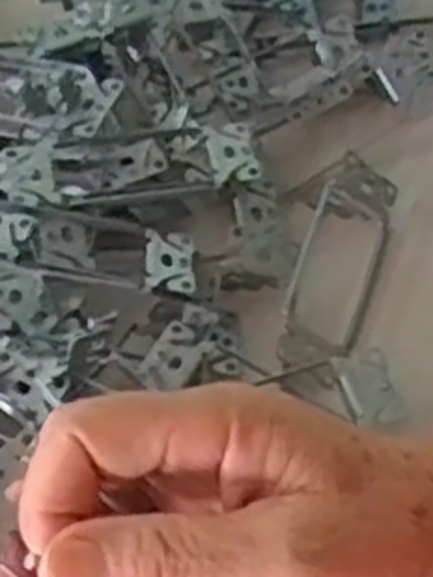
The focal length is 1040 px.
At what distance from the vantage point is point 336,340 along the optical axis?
1.468ft

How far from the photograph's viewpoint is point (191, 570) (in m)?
0.270

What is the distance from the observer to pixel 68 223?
1.467ft

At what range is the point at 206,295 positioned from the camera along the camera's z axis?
460mm

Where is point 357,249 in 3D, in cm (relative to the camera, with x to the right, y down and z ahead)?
(6.3, -1.7, 46.2)

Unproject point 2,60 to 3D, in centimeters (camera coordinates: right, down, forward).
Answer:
(-9.7, -10.4, 50.6)

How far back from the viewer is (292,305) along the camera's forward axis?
0.446 m

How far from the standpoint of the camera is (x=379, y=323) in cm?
44.9

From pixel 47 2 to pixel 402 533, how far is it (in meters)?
0.354

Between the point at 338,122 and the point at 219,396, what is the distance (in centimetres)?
24.4

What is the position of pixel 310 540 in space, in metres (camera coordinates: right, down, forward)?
(0.025, 0.067, 0.272)

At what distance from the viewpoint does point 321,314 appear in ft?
1.469

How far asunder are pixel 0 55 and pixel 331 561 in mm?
323

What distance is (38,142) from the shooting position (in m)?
0.475

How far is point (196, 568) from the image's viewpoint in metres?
0.270

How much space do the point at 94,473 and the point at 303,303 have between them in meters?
0.182

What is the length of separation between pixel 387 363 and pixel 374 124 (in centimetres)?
13.4
